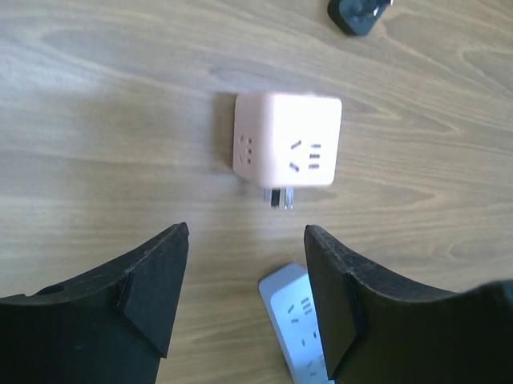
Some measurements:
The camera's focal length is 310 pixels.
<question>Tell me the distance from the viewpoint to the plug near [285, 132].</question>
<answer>18.4 centimeters</answer>
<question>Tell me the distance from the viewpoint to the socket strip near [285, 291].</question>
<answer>25.4 centimeters</answer>
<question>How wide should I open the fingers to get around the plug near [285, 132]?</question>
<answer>7.1 centimeters</answer>
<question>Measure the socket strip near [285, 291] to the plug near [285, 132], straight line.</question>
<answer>13.5 centimeters</answer>
